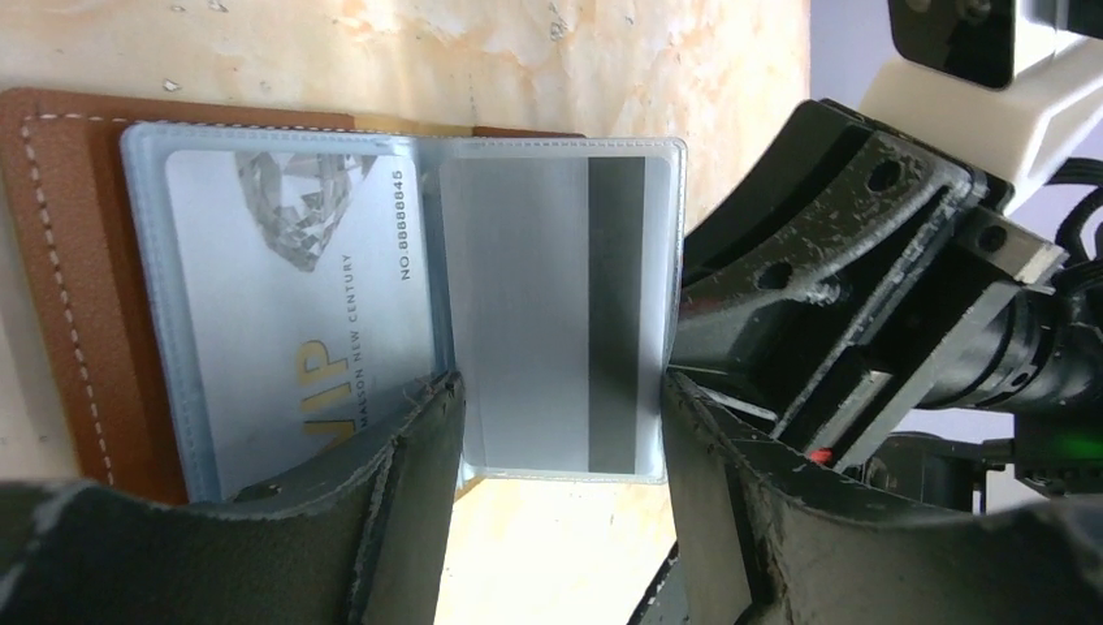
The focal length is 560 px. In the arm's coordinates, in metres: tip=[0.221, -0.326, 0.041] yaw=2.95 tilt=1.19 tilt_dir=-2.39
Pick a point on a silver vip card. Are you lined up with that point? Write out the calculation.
Silver vip card: at (299, 300)
Where the gripper would land if lowered straight down: (560, 385)
Error right in the picture ≈ -0.062 m
Error up in the picture ≈ 0.022 m
Picture right, in the arm's axes = (cos(yaw), sin(yaw)) = (cos(2.95), sin(2.95)) = (-0.982, 0.190)
Picture up, in the arm's axes = (-sin(yaw), cos(yaw)) = (-0.190, -0.982)
Move = error right × picture right + error up × picture up = -0.062 × (-0.982, 0.190) + 0.022 × (-0.190, -0.982) = (0.057, -0.033) m
Goal = tip + move = (0.221, -0.326) + (0.057, -0.033) = (0.278, -0.359) m
Length of the move = √(0.057² + (-0.033)²) = 0.066 m
Lined up (within 0.02 m)? 0.066 ≥ 0.02, so no
